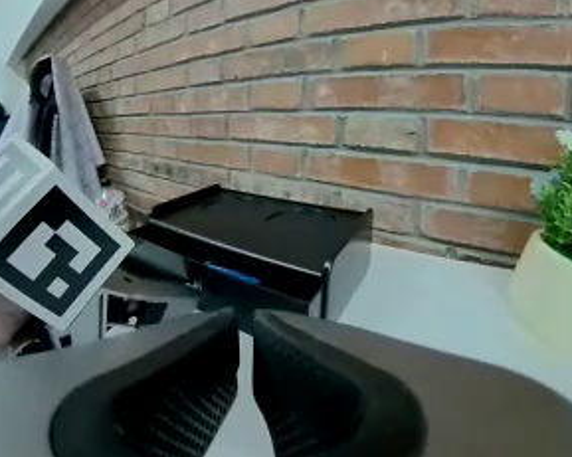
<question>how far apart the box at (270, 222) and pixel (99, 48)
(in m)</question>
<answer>0.976 meters</answer>
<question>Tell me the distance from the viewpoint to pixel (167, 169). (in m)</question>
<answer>0.746 meters</answer>
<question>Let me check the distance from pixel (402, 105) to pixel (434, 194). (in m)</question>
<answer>0.130 meters</answer>
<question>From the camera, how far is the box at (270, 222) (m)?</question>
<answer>0.353 meters</answer>
